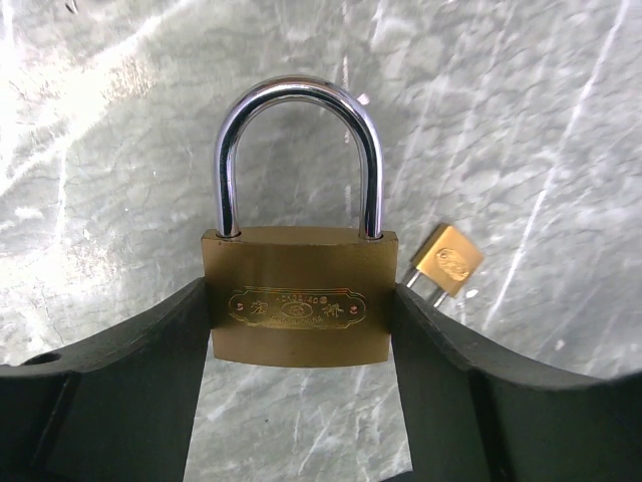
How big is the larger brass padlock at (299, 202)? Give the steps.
True size ~ 9.9 cm
Opposite edges: (299, 76), (299, 366)
Size in the image = 366 - 76 = 290 px
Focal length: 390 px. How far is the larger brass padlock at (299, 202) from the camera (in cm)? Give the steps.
Depth = focal length * true size / size in the image = 390 * 9.9 / 290 = 13.3 cm
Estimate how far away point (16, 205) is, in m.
0.160
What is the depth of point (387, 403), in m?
0.258
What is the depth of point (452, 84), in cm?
20.9
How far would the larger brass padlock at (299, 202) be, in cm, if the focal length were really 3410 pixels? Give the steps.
Depth = focal length * true size / size in the image = 3410 * 9.9 / 290 = 116.4 cm
